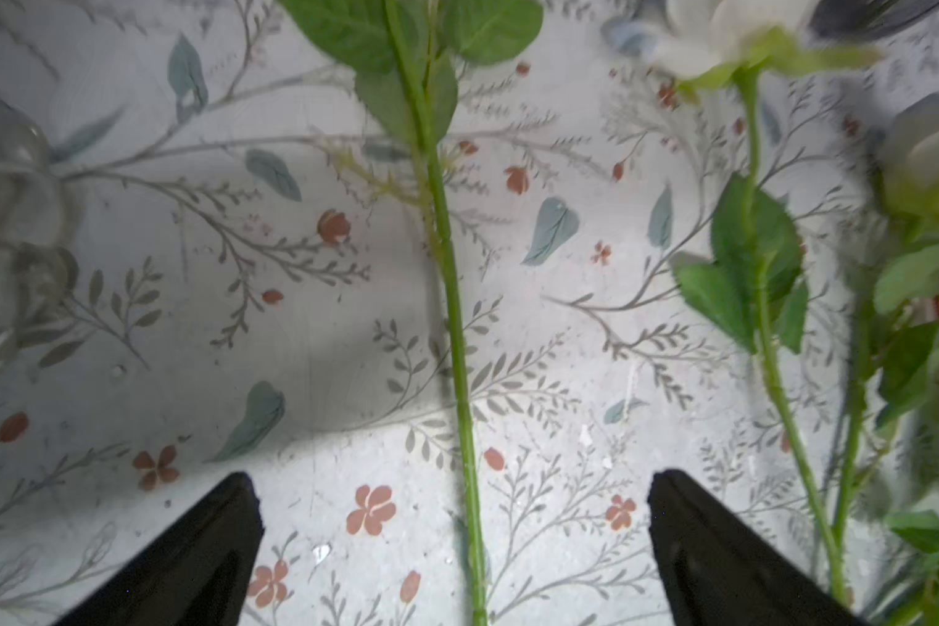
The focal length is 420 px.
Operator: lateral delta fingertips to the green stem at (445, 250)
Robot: 0.002 meters to the left
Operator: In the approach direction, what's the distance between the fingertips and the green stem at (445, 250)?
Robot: about 0.079 meters
